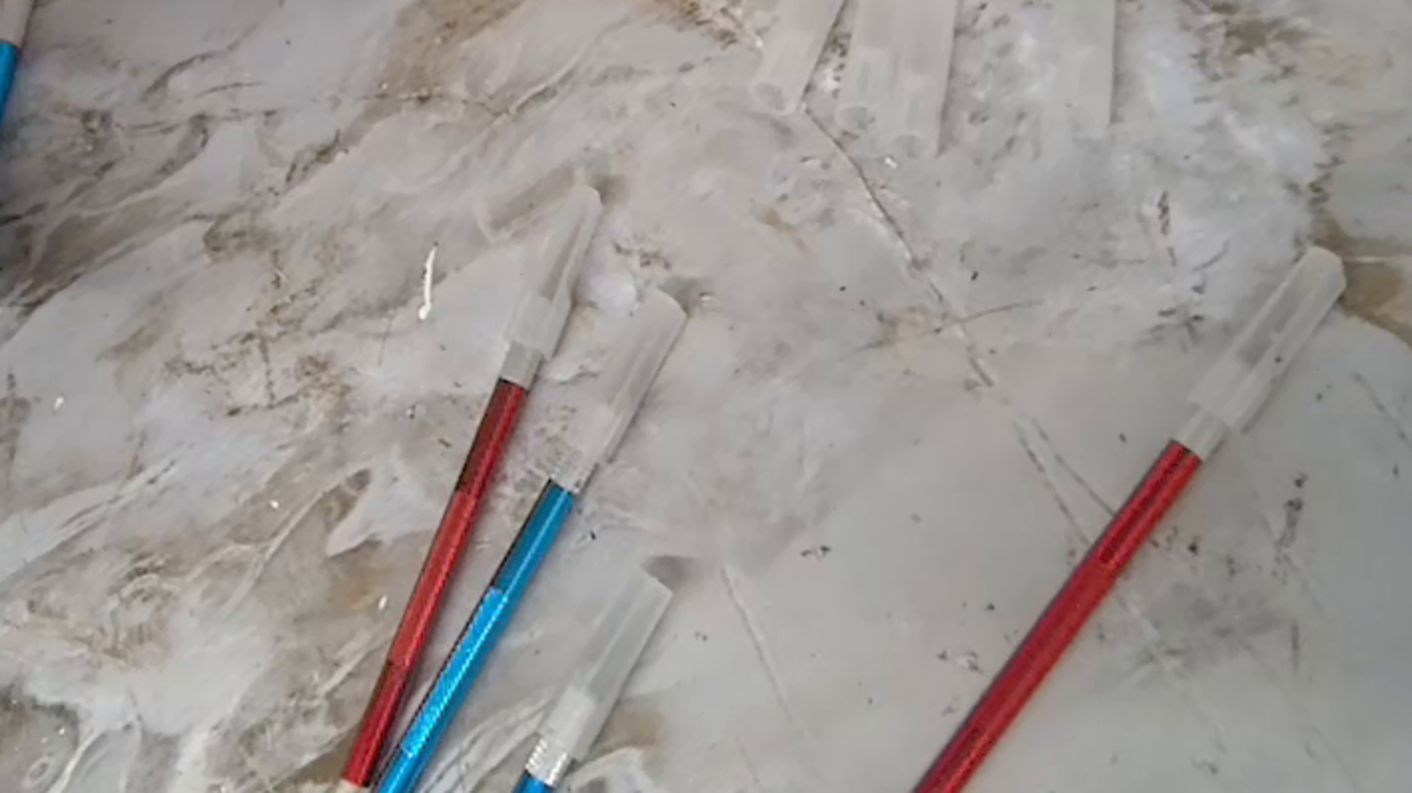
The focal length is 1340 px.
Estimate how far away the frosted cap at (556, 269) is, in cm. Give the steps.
Real size ≈ 4.9 cm
Endpoints: (514, 382), (588, 186)
Size in pixels = √((588 − 514)² + (382 − 186)²) = 210 px
Distance = focal length × real size / size in pixels = 1340 × 4.9 / 210 = 31.3 cm
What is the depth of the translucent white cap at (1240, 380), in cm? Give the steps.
Real size ≈ 4.7 cm
Endpoints: (1187, 447), (1338, 259)
Size in pixels = √((1338 − 1187)² + (447 − 259)²) = 241 px
Distance = focal length × real size / size in pixels = 1340 × 4.7 / 241 = 26.1 cm
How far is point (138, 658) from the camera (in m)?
0.337
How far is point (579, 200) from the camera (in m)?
0.332
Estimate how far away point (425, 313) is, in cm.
34.3
